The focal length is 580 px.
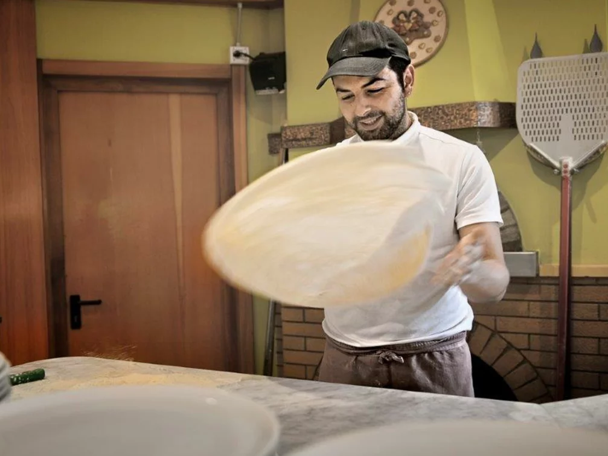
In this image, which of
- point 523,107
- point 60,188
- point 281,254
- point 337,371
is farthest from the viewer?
point 60,188

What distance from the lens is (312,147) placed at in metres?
2.96

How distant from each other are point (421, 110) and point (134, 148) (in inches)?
60.2

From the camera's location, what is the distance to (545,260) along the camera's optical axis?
2.65 meters

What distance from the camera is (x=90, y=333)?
310 cm

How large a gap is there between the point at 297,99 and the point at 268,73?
20 centimetres

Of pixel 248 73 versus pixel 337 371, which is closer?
pixel 337 371

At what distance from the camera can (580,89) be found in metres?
2.50

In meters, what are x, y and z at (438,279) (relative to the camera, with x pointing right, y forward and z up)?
(0.24, 1.04, -0.09)

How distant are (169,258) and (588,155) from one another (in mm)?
2106

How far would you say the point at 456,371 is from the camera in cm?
146

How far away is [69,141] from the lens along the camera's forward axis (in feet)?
10.0

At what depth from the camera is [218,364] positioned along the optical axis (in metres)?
3.26

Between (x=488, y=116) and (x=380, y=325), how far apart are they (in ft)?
4.81

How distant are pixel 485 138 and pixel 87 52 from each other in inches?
80.8

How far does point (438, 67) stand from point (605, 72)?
0.68m

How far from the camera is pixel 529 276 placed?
8.56 feet

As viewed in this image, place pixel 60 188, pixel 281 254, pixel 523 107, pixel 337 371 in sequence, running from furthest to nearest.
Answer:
1. pixel 60 188
2. pixel 523 107
3. pixel 337 371
4. pixel 281 254

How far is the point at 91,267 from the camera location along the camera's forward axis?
3.10 m

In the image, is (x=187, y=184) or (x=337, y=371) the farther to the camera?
(x=187, y=184)

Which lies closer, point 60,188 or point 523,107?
point 523,107

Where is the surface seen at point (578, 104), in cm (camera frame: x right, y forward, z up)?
(116, 251, 52)

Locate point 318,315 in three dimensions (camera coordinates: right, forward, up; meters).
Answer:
(0.07, 2.97, -0.45)
